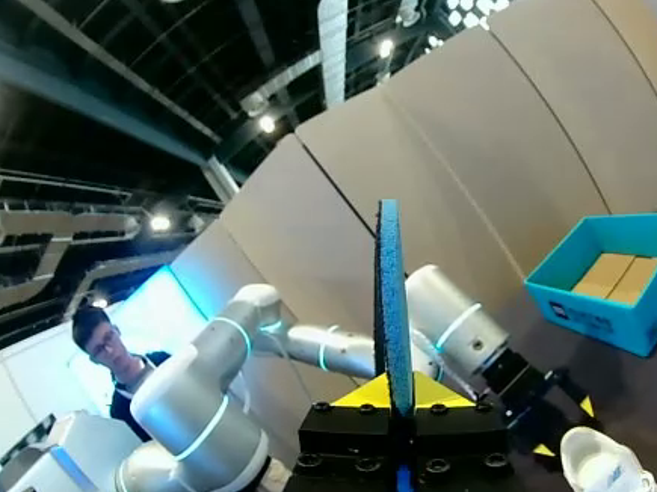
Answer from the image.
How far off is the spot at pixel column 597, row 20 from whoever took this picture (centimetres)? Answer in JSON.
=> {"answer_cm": 108.5}
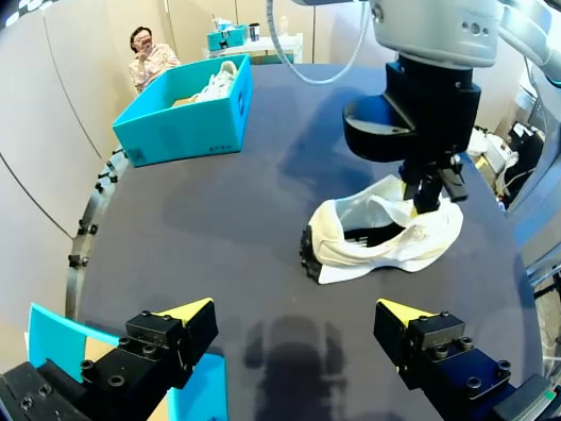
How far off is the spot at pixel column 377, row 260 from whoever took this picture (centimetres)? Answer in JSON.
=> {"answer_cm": 27.5}
